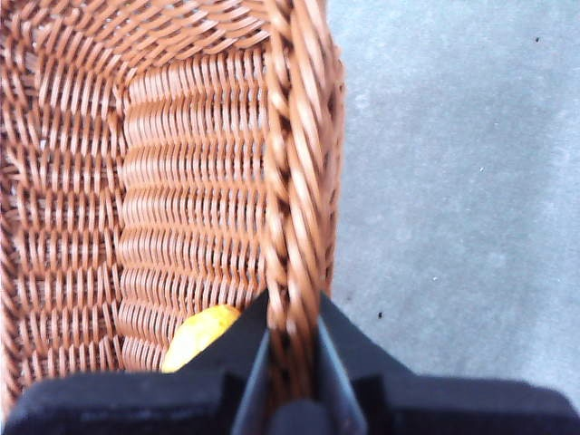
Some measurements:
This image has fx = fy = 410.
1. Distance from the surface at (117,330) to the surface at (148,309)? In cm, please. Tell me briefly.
That's roughly 3.5 centimeters.
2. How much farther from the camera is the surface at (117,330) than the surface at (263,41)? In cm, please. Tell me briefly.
It's 5.5 centimeters farther away.
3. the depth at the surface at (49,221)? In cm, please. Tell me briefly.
22.2 centimeters from the camera.
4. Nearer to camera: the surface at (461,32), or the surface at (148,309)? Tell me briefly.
The surface at (148,309) is closer.
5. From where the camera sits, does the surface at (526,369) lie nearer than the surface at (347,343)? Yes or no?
No
